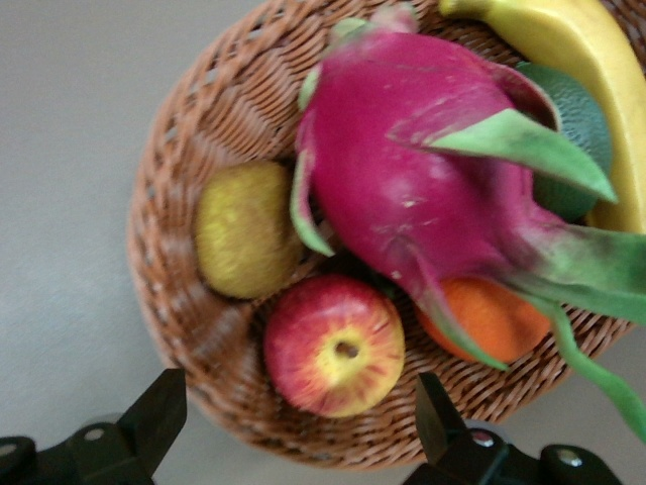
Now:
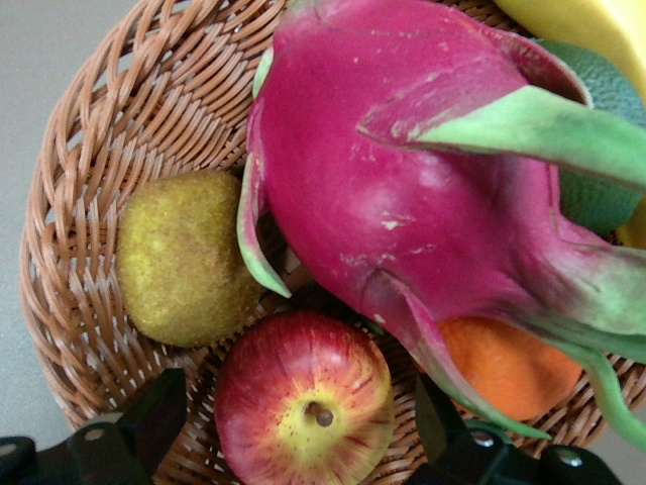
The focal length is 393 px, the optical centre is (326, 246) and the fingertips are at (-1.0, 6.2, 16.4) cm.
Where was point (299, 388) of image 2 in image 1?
[333, 328]
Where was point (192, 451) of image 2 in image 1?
[246, 376]
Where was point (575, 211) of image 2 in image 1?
[548, 200]
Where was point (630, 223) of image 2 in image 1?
[594, 211]
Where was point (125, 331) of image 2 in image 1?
[196, 285]
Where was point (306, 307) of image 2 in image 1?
[335, 271]
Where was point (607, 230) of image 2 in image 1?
[574, 216]
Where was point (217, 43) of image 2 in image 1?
[274, 62]
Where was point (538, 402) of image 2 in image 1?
[515, 346]
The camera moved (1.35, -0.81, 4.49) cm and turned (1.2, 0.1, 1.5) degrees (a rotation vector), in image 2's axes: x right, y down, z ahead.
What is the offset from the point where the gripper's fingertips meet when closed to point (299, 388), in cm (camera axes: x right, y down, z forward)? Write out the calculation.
In image 1: (333, 328)
Lens distortion: small
Without the rotation = (333, 328) rotated by (-1.2, -0.1, -1.5) degrees = (335, 336)
Parallax in y = 336 - 388 = -52 px
Pixels from centre = 336 - 246 = 90 px
Depth = (focal length * move down - pixels from centre * move ahead) / parallax = (393 * (-0.81) - 90 * 4.49) / (-52) = (-318.33 - 404.1) / (-52) = -722.43 / (-52) = 13.9 cm
Right of the camera = (x - centre x) * depth / focal length = (299 - 326) * 13.9 / 393 = -1.0 cm
Down from the camera = (y - centre y) * depth / focal length = (388 - 246) * 13.9 / 393 = 5.0 cm
Offset = (right, down, depth) - fingertips = (-1.0, 5.0, 13.9) - (-1.0, 6.2, 16.4) = (0.0, -1.2, -2.5) cm
If I closed now, would that point be between the fingertips? maybe
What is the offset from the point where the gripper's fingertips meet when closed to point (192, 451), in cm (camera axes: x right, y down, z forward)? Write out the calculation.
In image 1: (246, 376)
Lens distortion: small
Without the rotation = (246, 376) rotated by (-1.2, -0.1, -1.5) degrees = (248, 387)
Parallax in y = 387 - 451 = -64 px
Pixels from centre = 387 - 246 = 141 px
Depth = (focal length * move down - pixels from centre * move ahead) / parallax = (393 * (-0.81) - 141 * 4.49) / (-64) = (-318.33 - 633.09) / (-64) = -951.42 / (-64) = 14.9 cm
Right of the camera = (x - centre x) * depth / focal length = (192 - 326) * 14.9 / 393 = -5.1 cm
Down from the camera = (y - centre y) * depth / focal length = (451 - 246) * 14.9 / 393 = 7.8 cm
Offset = (right, down, depth) - fingertips = (-5.1, 7.8, 14.9) - (-1.0, 6.2, 16.4) = (-4.1, 1.6, -1.5) cm
If I closed now, would that point be between the fingertips? maybe
